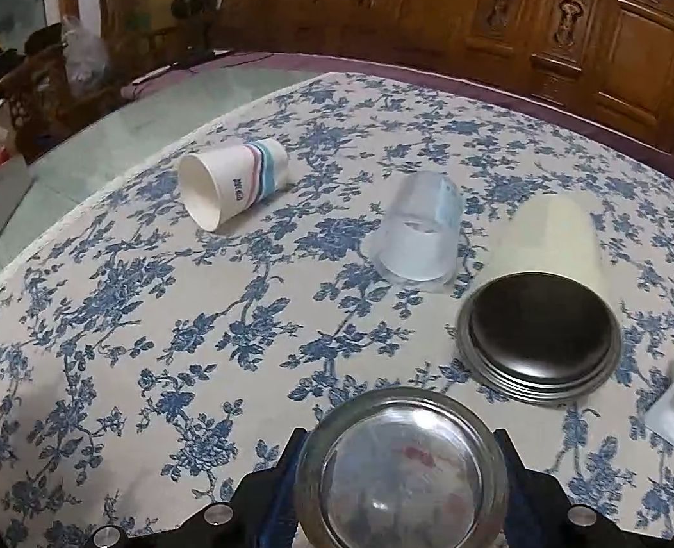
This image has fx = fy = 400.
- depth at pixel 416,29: 117.7 centimeters
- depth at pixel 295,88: 64.7 centimeters
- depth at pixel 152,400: 21.4 centimeters
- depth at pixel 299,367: 23.1 centimeters
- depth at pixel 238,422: 20.6 centimeters
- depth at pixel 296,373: 22.8 centimeters
